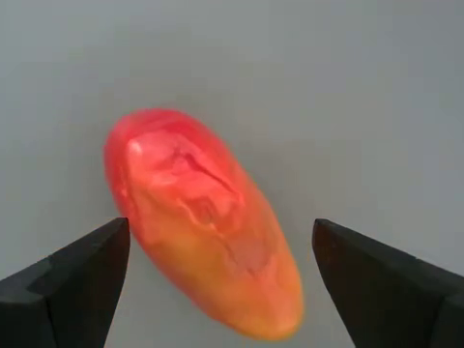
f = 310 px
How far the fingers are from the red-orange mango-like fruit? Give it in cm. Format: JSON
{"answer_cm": 1.9}

